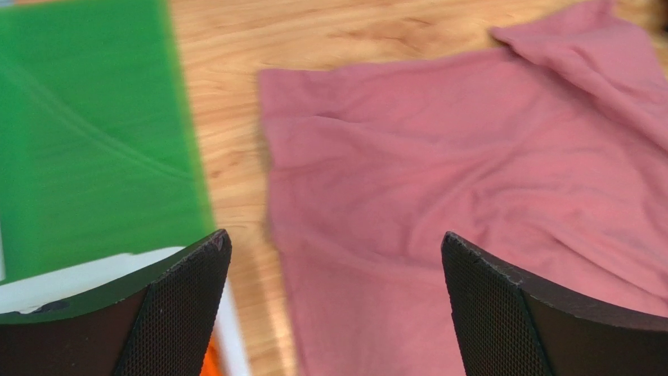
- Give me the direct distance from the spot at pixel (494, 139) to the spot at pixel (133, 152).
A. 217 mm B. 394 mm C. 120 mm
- B
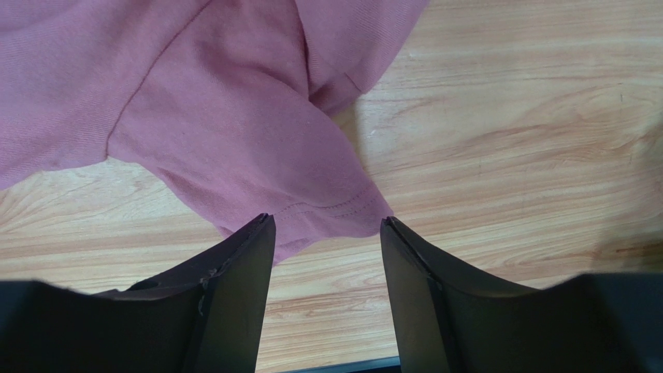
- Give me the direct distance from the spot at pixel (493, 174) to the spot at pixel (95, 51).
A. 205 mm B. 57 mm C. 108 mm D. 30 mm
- A
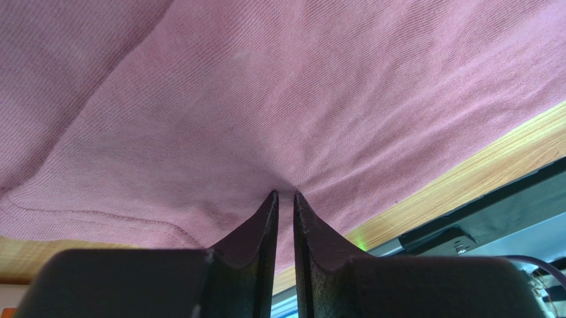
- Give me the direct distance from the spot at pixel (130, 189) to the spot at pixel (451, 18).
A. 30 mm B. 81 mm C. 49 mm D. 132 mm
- D
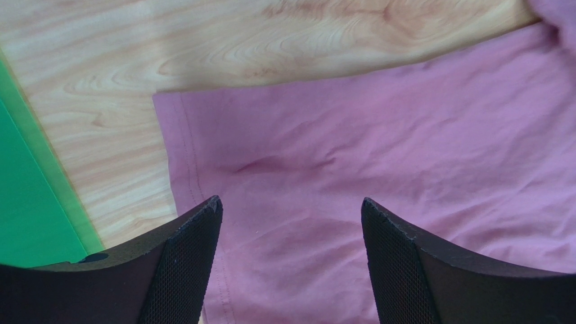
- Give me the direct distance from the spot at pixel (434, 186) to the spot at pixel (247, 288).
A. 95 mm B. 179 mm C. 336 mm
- B
